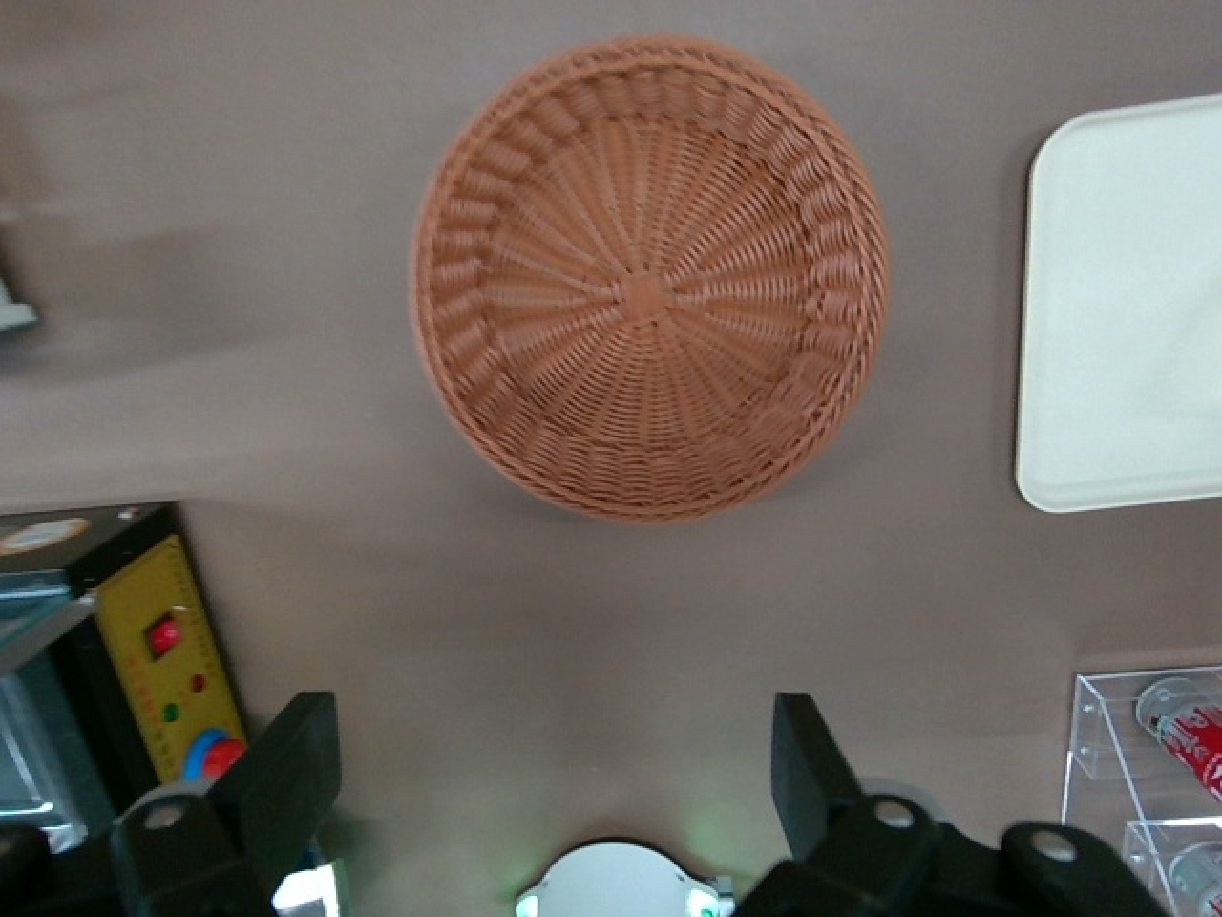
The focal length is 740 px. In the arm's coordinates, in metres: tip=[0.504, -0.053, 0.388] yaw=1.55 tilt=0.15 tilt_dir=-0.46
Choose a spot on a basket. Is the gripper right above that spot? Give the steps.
Basket: pixel (652, 266)
Going straight down, the gripper lands at: (628, 384)
Error right in the image ≈ 0.016 m
Error up in the image ≈ 0.080 m
Image right, in the arm's axes = (cos(yaw), sin(yaw)) = (cos(1.55), sin(1.55)) = (0.021, 1.000)
Image up, in the arm's axes = (-sin(yaw), cos(yaw)) = (-1.000, 0.021)
Move = error right × image right + error up × image up = 0.016 × (0.021, 1.000) + 0.080 × (-1.000, 0.021) = (-0.080, 0.018) m
Target = tip + move = (0.504, -0.053) + (-0.080, 0.018) = (0.424, -0.035) m
Length of the move = √((-0.080)² + 0.018²) = 0.082 m
Lined up (within 0.02 m)? 0.082 ≥ 0.02, so no
